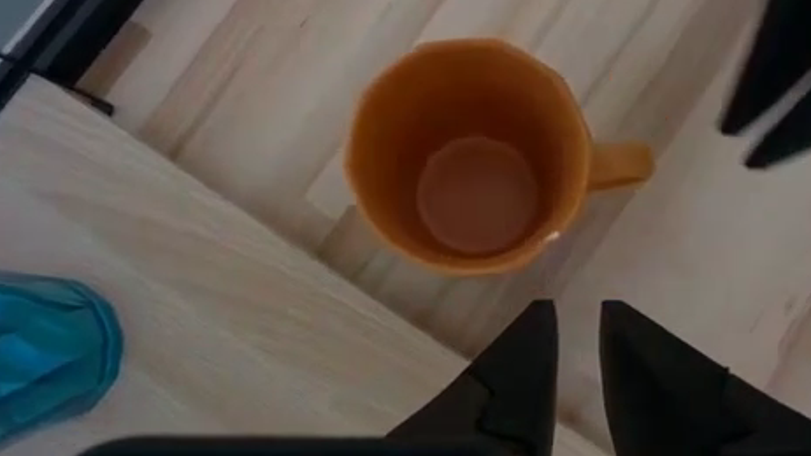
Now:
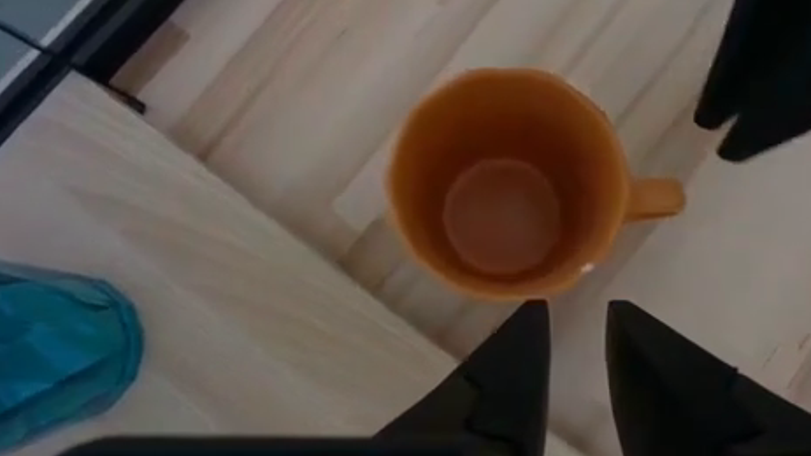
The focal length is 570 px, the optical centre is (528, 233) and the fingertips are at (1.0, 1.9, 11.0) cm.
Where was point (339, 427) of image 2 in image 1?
[328, 415]
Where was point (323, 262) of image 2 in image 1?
[300, 252]
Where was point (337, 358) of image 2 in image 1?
[317, 346]
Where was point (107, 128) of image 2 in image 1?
[71, 130]
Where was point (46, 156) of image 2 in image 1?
[11, 161]
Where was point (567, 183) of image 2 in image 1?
[541, 160]
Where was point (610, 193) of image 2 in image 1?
[574, 161]
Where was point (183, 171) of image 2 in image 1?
[153, 169]
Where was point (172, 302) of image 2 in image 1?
[147, 298]
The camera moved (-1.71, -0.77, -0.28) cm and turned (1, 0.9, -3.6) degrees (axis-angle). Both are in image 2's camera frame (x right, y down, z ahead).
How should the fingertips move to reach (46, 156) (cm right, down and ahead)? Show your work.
Match in image 1: (11, 161)
Lens distortion: small
Corrected for the turn = (11, 161) rotated by (-1, -0.9, 3.6) degrees = (1, 137)
Disparity in x = 1 - 46 = -45 px
Pixels from centre = 1 - 528 = -527 px
Depth = (focal length × move right - pixels from centre × move ahead) / disparity = (570 × (-1.71) - (-527) × (-0.28)) / (-45) = (-974.7 - 147.56) / (-45) = -1122.26 / (-45) = 24.9 cm
Right of the camera ≈ -21.4 cm
Down from the camera ≈ -3.4 cm
From the fingertips = (right, down, depth) - fingertips = (-21.4, -3.4, 24.9) - (1.0, 1.9, 11.0) = (-22.4, -5.3, 13.9) cm
Would the fingertips close on that exact spot? no
